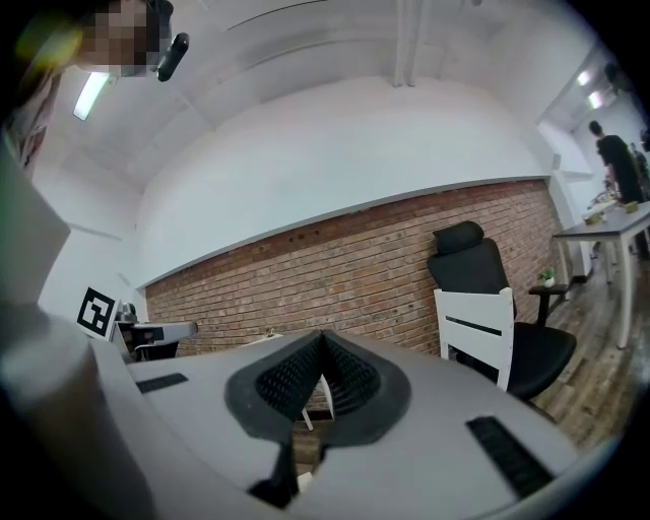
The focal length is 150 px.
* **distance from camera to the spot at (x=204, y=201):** 108.3 centimetres
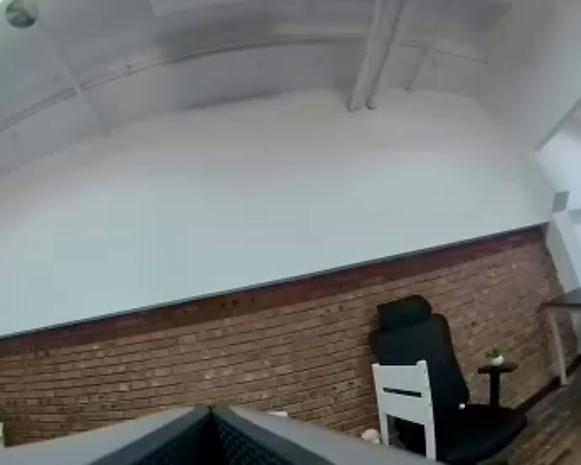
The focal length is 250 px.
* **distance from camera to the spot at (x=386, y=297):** 162.3 centimetres
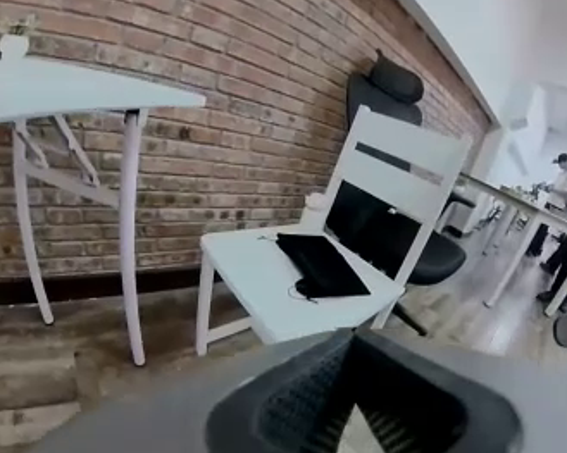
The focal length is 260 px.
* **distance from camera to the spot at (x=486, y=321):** 120.2 centimetres
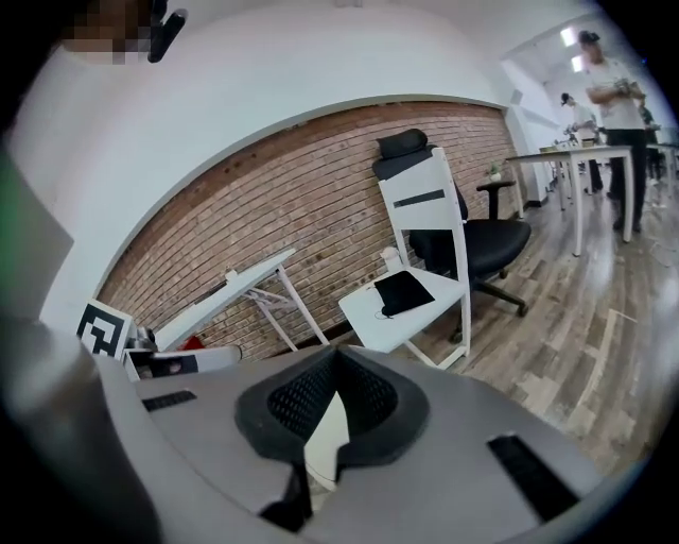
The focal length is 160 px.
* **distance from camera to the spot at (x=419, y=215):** 53.2 centimetres
